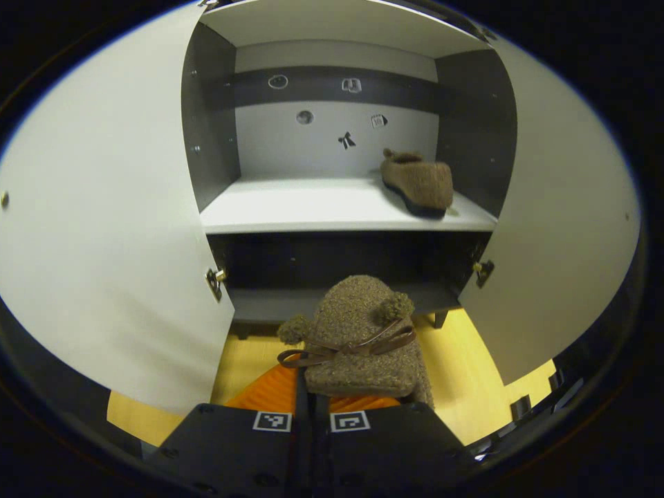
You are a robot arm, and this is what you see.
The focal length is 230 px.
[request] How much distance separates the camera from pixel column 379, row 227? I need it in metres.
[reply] 0.289 m
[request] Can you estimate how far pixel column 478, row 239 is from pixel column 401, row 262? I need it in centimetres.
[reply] 20.5 cm
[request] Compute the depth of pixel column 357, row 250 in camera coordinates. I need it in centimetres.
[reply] 54.9 cm
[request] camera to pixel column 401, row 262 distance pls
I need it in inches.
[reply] 20.1 in
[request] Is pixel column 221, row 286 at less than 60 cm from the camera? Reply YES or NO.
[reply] YES
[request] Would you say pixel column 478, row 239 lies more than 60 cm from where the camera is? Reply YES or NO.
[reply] NO
